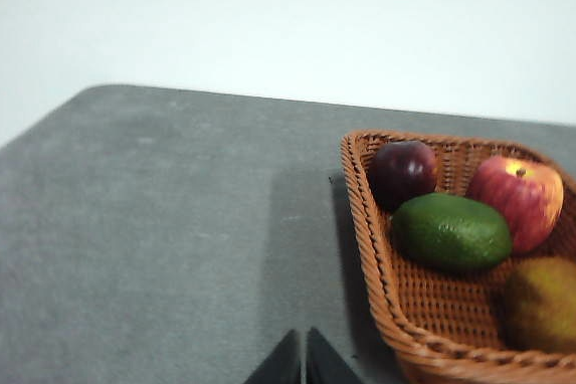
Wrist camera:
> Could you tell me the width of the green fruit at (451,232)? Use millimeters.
55 millimetres.
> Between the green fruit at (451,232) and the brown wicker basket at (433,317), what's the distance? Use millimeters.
61 millimetres.
